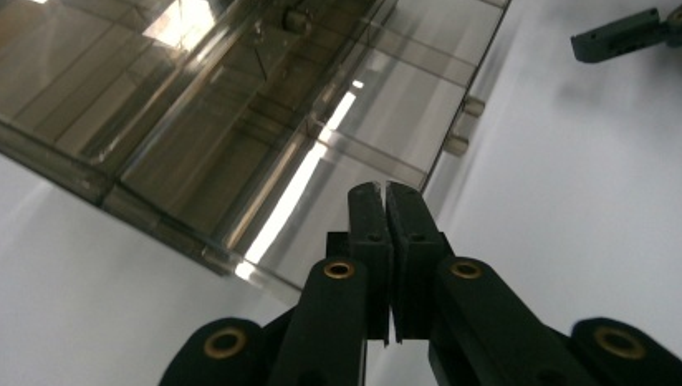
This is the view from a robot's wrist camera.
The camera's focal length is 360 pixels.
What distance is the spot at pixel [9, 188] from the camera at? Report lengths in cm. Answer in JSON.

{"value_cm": 23.1}

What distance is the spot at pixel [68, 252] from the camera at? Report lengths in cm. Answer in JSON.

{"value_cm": 21.0}

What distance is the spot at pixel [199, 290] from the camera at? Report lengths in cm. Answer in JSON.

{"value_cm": 19.7}

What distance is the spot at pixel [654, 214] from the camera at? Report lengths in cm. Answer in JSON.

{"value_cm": 19.9}

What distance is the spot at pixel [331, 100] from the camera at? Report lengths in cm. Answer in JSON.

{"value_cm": 24.3}

